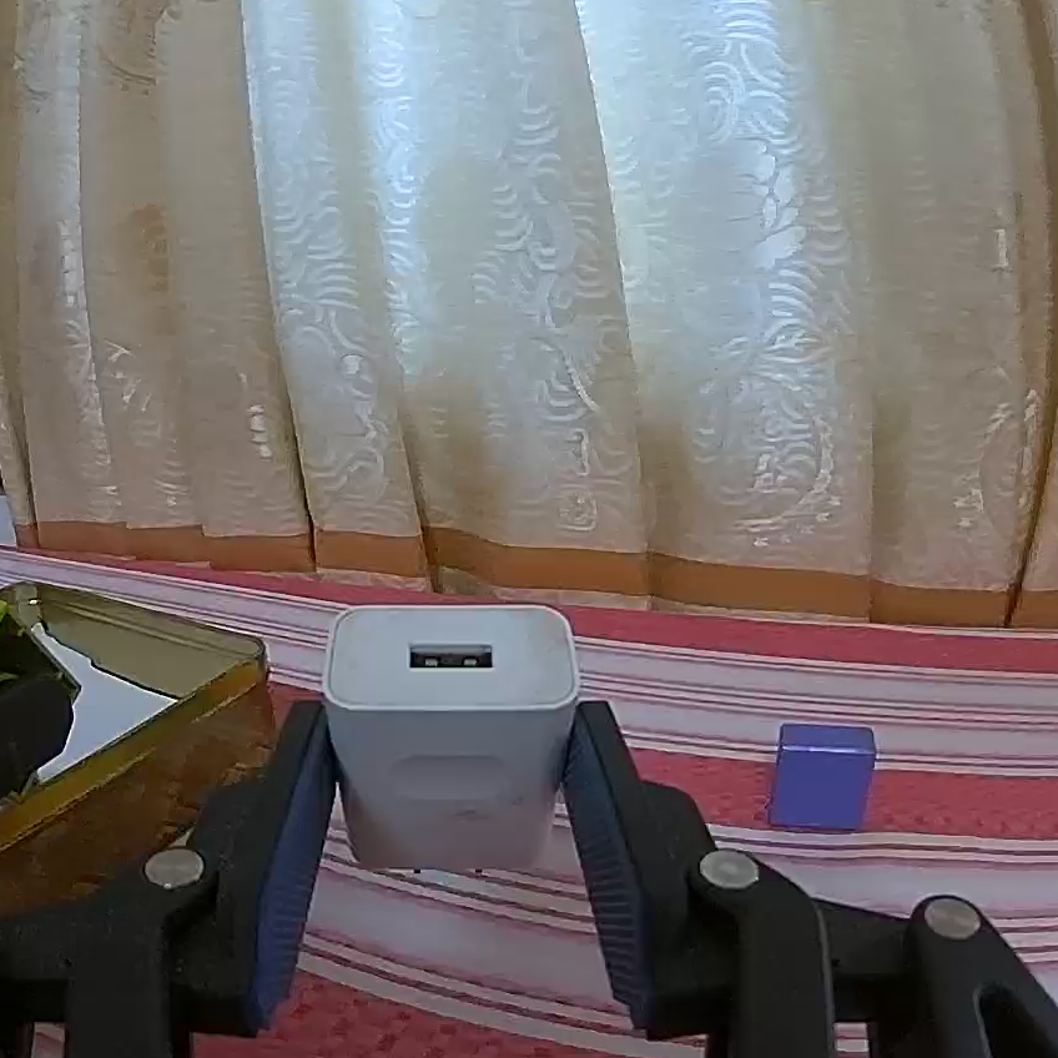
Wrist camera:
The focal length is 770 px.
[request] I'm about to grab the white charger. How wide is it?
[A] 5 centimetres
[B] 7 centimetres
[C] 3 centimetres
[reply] [C] 3 centimetres
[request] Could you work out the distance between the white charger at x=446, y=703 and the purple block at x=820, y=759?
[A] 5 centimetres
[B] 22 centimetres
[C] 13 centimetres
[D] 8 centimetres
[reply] [B] 22 centimetres
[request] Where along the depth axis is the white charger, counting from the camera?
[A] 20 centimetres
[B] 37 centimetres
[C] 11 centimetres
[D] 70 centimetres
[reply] [C] 11 centimetres
